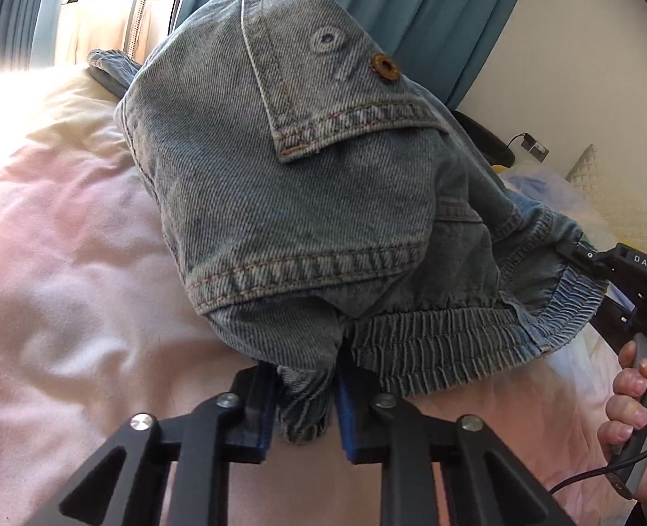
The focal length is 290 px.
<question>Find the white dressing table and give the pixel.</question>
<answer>This image doesn't seem to have a white dressing table in it.</answer>
